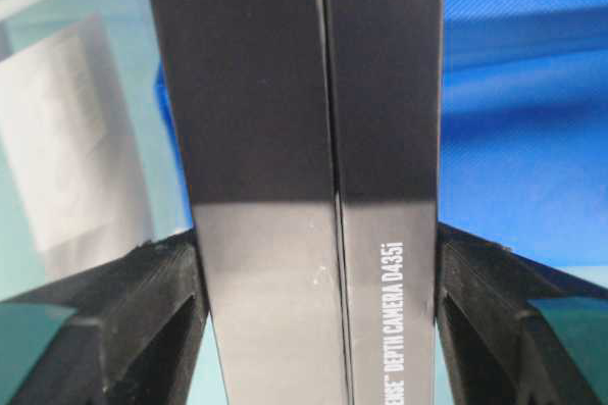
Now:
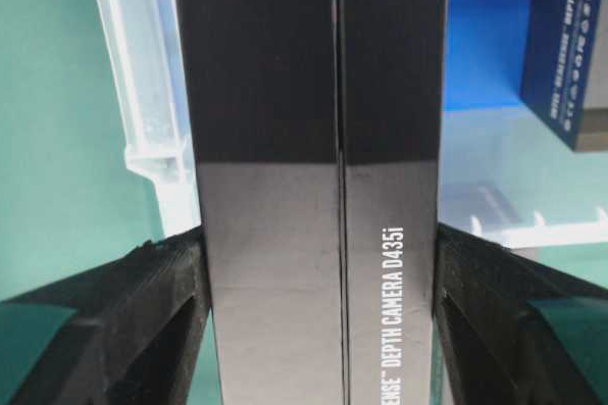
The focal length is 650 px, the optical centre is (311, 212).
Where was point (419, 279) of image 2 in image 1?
moved
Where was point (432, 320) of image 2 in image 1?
moved
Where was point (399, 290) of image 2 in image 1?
moved
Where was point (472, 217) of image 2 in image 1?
out of view
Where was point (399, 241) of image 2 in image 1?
moved
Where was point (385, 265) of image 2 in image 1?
moved
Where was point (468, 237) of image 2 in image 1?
on the gripper
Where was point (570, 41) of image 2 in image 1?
out of view
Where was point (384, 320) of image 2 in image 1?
moved
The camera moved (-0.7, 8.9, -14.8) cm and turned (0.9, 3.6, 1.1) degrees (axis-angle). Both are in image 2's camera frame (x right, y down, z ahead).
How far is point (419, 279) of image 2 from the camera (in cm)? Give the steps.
Same point in image 1: it moved, so can't triangulate
Depth ≈ 15.3 cm
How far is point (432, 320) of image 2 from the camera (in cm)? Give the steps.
Same point in image 1: it moved, so can't triangulate
Depth ≈ 15.8 cm
